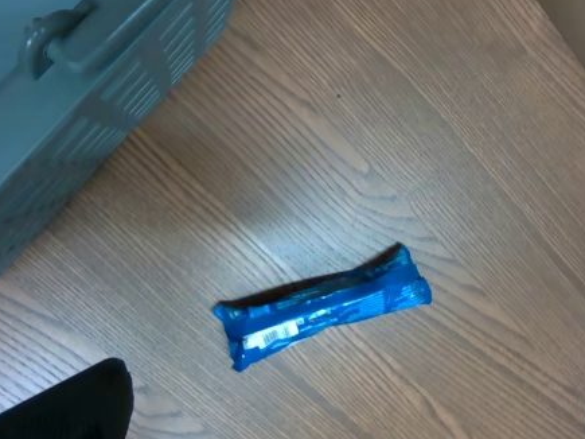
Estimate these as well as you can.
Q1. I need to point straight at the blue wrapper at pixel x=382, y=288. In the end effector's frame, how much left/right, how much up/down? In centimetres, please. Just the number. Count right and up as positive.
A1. (2.4, -15.3)

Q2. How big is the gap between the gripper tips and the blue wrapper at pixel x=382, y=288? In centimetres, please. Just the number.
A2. 30.8

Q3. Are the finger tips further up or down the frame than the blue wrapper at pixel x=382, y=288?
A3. down

